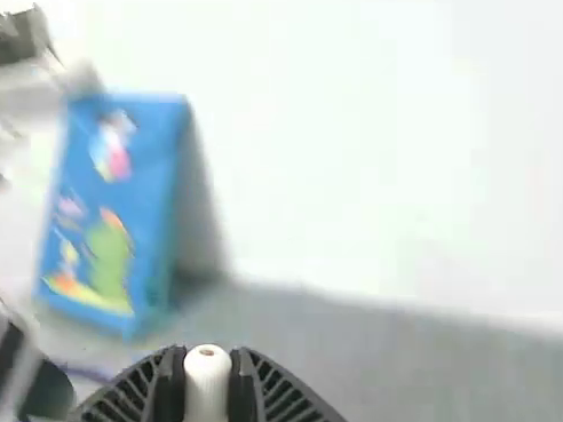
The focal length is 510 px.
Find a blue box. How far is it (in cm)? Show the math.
Location: (124, 213)
Edge pixels: (98, 324), (124, 93)
Apparent size = sqrt((124 - 98)^2 + (324 - 93)^2) = 232 px
True size: about 27.4 cm
Distance from the camera = focal length * true size / apparent size = 510 * 27.4 / 232 = 60.2 cm
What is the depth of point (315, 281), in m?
0.59
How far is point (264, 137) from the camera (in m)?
0.55
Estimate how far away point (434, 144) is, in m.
0.46
